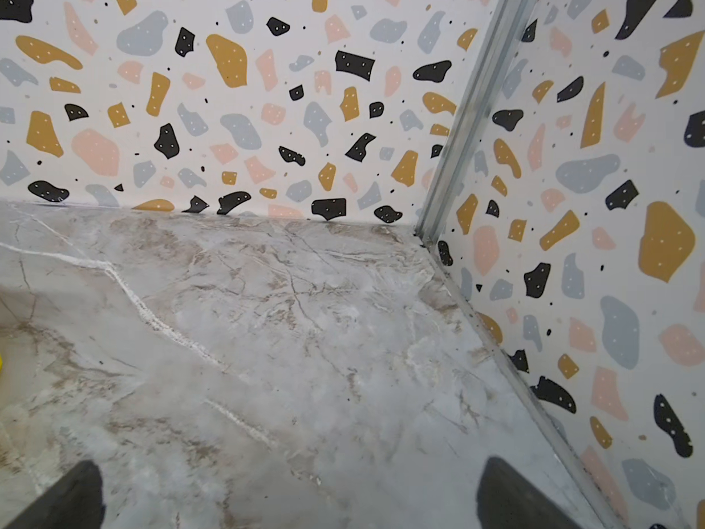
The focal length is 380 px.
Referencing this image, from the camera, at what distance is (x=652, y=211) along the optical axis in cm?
38.1

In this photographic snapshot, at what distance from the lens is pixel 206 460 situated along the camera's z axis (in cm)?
26.8

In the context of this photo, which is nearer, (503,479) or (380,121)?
(503,479)

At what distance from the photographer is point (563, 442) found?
0.43 meters

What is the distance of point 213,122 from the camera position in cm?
48.4

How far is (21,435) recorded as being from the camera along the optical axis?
9.45 inches

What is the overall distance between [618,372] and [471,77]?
37.2 centimetres

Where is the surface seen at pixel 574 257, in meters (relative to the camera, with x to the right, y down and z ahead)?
(0.225, -0.007, 0.444)

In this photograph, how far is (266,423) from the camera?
30.3cm

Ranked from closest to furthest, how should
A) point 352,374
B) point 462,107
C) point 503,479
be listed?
1. point 503,479
2. point 352,374
3. point 462,107

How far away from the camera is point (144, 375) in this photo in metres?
0.30

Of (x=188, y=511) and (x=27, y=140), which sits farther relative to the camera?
(x=27, y=140)

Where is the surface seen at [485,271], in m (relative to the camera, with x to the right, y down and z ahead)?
(0.175, 0.009, 0.564)

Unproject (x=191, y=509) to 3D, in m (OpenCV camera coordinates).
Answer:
(-0.107, 0.152, 0.242)

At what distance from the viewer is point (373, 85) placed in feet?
1.71

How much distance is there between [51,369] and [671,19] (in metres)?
0.59

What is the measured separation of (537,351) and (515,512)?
1.421 ft

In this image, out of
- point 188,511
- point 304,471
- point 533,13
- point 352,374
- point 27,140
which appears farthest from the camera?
point 533,13

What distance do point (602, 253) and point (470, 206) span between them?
0.20 meters

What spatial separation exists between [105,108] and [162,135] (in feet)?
0.24

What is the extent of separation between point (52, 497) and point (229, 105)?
0.48 m

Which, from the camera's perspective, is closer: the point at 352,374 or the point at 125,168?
the point at 352,374

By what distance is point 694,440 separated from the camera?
0.35m
